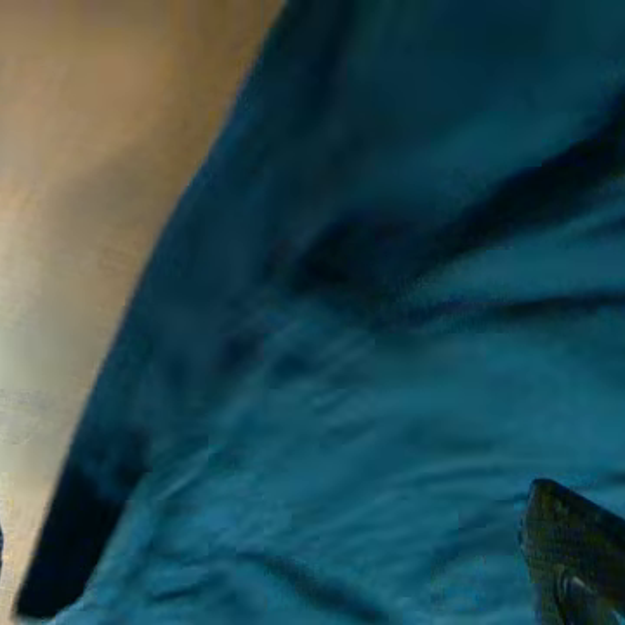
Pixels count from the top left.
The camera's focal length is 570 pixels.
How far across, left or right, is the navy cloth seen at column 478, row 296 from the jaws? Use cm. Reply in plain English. About 6.0 cm right, I think.
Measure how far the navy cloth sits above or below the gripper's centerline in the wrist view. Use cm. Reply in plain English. Move 0.8 cm up.
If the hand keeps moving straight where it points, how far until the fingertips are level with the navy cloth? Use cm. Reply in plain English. Approx. 7.2 cm.
